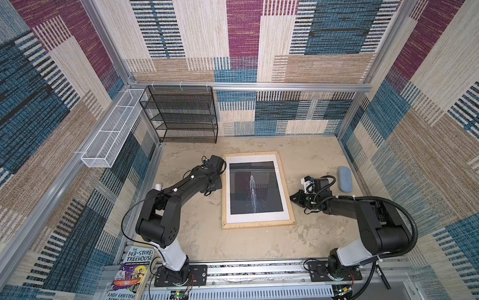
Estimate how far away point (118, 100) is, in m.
0.85
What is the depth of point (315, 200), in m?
0.76
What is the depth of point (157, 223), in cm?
47.8
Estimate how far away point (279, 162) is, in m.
1.09
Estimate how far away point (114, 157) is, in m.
0.70
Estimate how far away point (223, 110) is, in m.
1.12
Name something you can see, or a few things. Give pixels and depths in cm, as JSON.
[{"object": "white wire mesh basket", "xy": [104, 151], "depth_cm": 71.5}, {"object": "black wire shelf rack", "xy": [178, 114], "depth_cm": 112.8}, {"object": "colourful treehouse book", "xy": [137, 263], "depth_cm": 75.9}]
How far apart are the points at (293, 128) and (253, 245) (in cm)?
75.7
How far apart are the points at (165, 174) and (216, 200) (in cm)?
33.7
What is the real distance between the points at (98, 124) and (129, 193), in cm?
37.7
